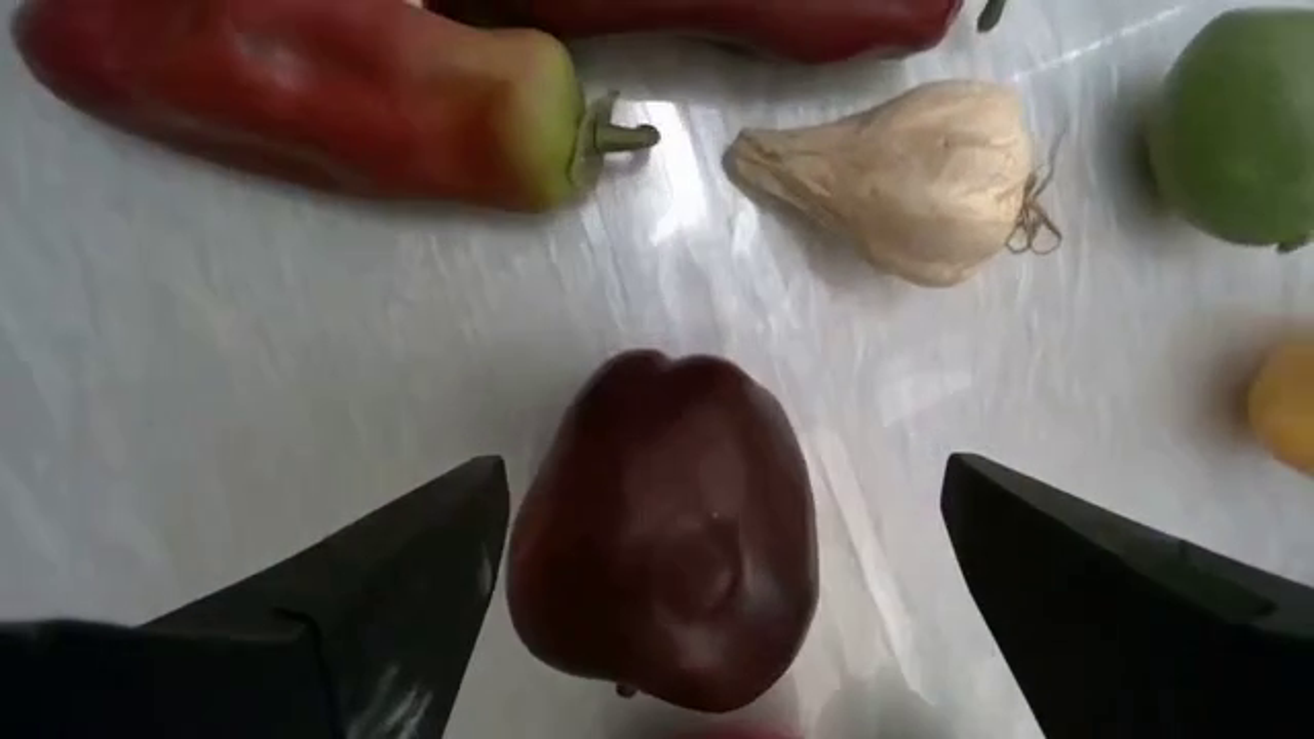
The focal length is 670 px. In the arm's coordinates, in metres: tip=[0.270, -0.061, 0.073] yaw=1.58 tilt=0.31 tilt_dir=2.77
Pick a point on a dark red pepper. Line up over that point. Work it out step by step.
Dark red pepper: pixel (664, 532)
Spot straight below the gripper: (710, 473)
Error right in the image ≈ -0.009 m
Error up in the image ≈ -0.009 m
Image right, in the arm's axes = (cos(yaw), sin(yaw)) = (cos(1.58), sin(1.58)) = (-0.009, 1.000)
Image up, in the arm's axes = (-sin(yaw), cos(yaw)) = (-1.000, -0.009)
Move = error right × image right + error up × image up = -0.009 × (-0.009, 1.000) + (-0.009) × (-1.000, -0.009) = (0.009, -0.009) m
Target = tip + move = (0.270, -0.061) + (0.009, -0.009) = (0.279, -0.070) m
Length of the move = √(0.009² + (-0.009)²) = 0.013 m
Lined up before moving (within 0.02 m)? 0.013 < 0.02, so yes
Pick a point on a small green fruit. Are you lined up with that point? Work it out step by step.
Small green fruit: pixel (1234, 105)
Spot straight below the gripper: (710, 473)
Error right in the image ≈ 0.137 m
Error up in the image ≈ 0.080 m
Image right, in the arm's axes = (cos(yaw), sin(yaw)) = (cos(1.58), sin(1.58)) = (-0.009, 1.000)
Image up, in the arm's axes = (-sin(yaw), cos(yaw)) = (-1.000, -0.009)
Move = error right × image right + error up × image up = 0.137 × (-0.009, 1.000) + 0.080 × (-1.000, -0.009) = (-0.081, 0.136) m
Target = tip + move = (0.270, -0.061) + (-0.081, 0.136) = (0.189, 0.075) m
Length of the move = √((-0.081)² + 0.136²) = 0.158 m
Lined up (within 0.02 m)? 0.158 ≥ 0.02, so no
